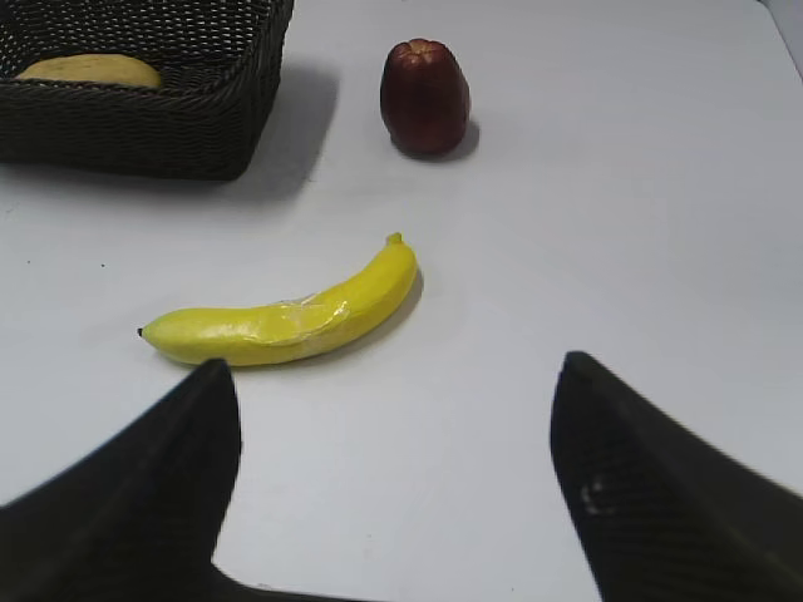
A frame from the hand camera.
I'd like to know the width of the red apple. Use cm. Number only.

6.8

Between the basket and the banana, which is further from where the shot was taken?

basket

